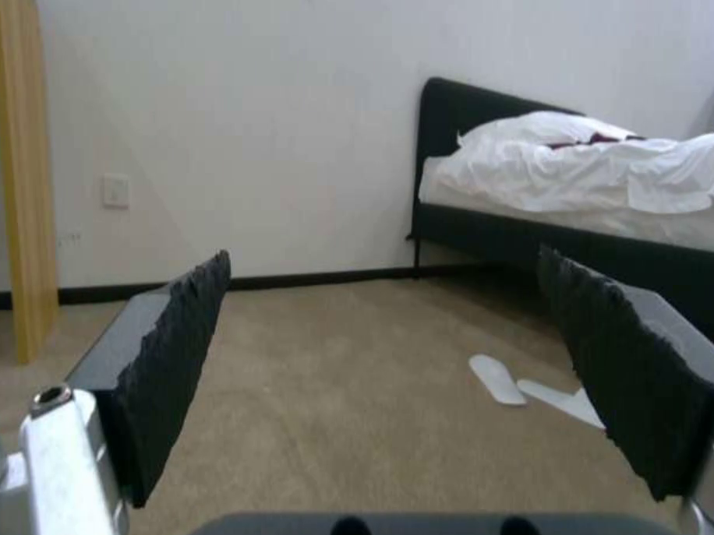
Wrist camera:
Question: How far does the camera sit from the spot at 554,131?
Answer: 1.79 m

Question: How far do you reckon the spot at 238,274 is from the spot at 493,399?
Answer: 1.17 m

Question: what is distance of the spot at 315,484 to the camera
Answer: 0.71 m

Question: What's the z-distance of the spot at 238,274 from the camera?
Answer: 1.74 m

